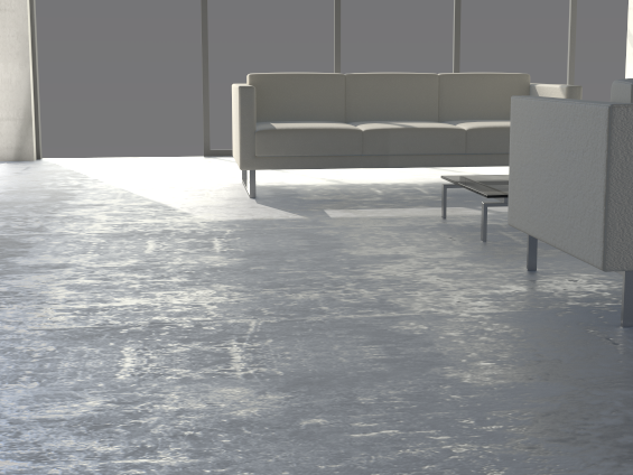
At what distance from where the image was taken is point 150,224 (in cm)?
440

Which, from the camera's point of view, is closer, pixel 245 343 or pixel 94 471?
pixel 94 471

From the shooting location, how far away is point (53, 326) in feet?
8.79

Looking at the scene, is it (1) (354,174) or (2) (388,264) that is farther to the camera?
(1) (354,174)

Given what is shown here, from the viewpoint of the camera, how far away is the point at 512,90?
596cm

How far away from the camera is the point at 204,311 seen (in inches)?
111

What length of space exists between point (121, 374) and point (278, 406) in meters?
0.42

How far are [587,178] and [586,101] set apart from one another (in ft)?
0.74

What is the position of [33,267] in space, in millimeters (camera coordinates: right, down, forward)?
(-984, 103, 3475)

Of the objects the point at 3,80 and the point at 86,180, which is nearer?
the point at 86,180

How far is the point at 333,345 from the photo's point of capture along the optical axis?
97.8 inches

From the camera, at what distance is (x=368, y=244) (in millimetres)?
3891

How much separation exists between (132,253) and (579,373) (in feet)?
6.45

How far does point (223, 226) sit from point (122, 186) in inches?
65.4

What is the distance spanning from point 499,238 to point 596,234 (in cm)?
141

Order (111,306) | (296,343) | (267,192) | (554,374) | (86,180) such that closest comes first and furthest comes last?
1. (554,374)
2. (296,343)
3. (111,306)
4. (267,192)
5. (86,180)

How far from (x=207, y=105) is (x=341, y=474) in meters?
6.19

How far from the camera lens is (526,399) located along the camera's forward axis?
2.08 metres

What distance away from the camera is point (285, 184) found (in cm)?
591

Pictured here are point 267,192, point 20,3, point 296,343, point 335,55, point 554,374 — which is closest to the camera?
point 554,374

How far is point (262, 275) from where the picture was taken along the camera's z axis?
3.33 meters

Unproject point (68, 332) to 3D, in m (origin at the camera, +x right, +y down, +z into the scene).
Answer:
(-0.65, 0.25, 2.62)

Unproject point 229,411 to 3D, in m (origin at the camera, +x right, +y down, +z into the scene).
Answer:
(-0.18, 0.35, 2.02)
